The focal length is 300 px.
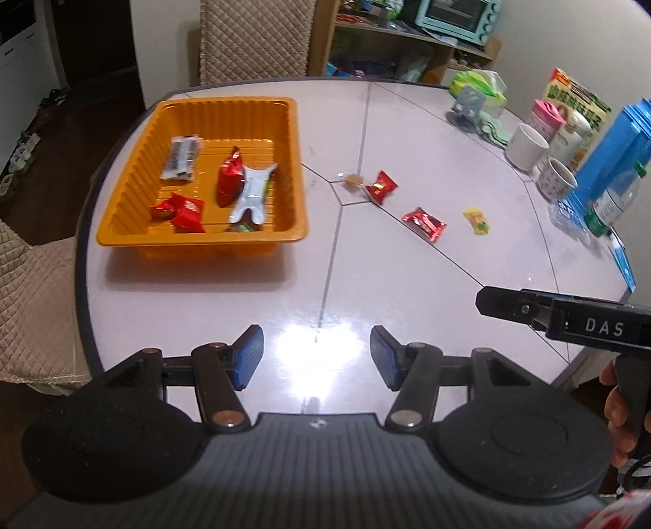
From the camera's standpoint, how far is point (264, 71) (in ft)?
3.476

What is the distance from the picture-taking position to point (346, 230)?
0.382m

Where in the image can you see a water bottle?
(617, 200)

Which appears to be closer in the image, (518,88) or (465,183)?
(465,183)

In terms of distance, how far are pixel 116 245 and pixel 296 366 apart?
0.214m

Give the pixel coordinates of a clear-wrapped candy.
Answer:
(353,179)

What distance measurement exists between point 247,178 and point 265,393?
0.260m

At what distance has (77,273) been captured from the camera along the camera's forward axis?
291 millimetres

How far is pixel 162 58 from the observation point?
1043mm

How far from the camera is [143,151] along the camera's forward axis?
1.073 ft

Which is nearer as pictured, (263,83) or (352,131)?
(352,131)

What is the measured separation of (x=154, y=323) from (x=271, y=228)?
0.177 meters

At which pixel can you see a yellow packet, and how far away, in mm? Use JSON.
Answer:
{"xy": [477, 221], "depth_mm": 418}

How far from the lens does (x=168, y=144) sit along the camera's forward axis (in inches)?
15.67

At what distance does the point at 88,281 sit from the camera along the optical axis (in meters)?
0.289

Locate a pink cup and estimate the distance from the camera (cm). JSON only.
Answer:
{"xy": [547, 118], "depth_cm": 51.0}

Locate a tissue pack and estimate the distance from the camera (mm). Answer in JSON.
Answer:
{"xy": [482, 86], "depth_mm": 617}

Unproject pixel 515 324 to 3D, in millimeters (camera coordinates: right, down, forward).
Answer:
(270, 92, 342)

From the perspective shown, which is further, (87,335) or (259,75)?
(259,75)

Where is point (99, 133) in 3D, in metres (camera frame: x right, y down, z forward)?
(-1.462, -0.831, 1.520)

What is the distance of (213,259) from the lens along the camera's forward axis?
0.332 m

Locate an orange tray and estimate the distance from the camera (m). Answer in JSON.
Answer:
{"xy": [261, 110], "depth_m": 0.421}

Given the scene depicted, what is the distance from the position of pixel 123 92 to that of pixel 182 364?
8.643 feet
